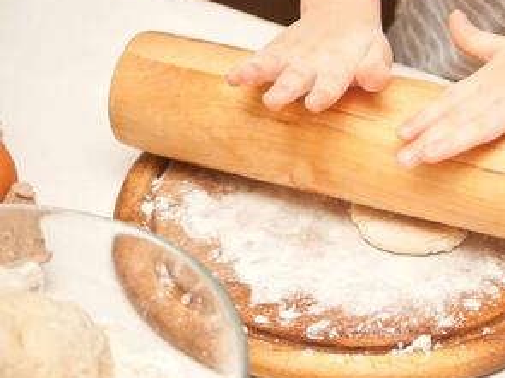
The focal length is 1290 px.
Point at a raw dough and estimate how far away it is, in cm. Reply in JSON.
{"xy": [404, 233], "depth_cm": 71.7}
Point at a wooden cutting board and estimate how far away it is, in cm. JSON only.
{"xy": [355, 288], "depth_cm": 68.5}
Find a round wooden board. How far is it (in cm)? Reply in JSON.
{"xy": [386, 342], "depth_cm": 65.9}
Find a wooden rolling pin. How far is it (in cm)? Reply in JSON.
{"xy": [362, 151], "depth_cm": 70.5}
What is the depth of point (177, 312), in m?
0.624
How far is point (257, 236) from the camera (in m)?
0.711
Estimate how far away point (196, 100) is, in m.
0.725
